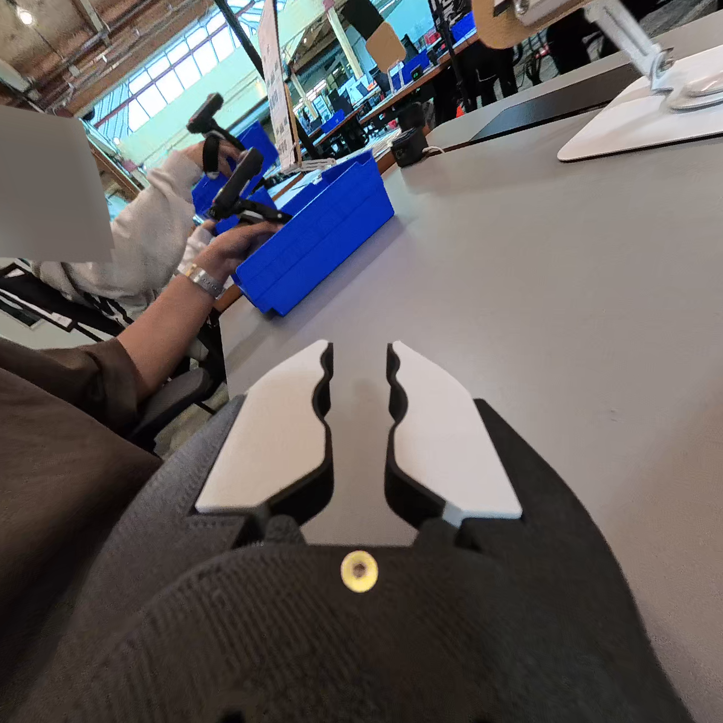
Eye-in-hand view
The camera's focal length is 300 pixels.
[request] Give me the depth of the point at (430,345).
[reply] 0.257 m.
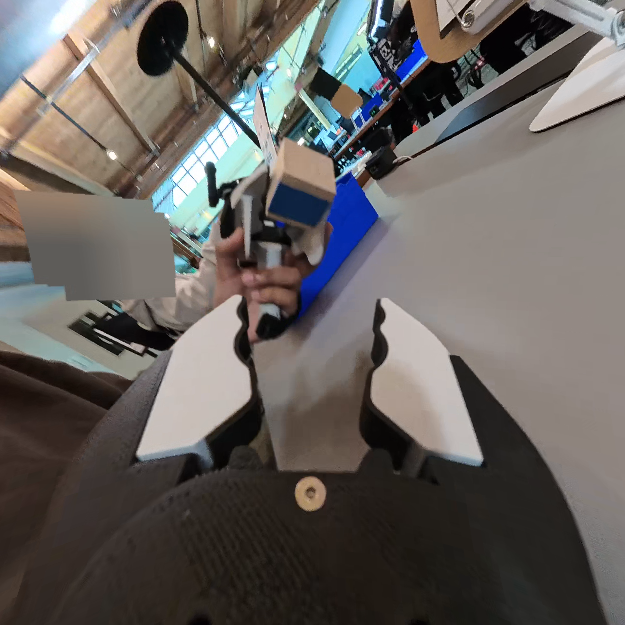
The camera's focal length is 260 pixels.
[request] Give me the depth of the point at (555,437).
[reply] 0.127 m.
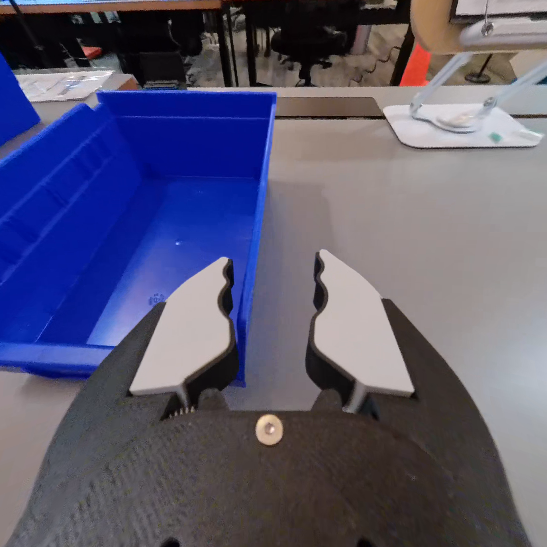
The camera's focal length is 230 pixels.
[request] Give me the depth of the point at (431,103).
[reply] 0.479 m.
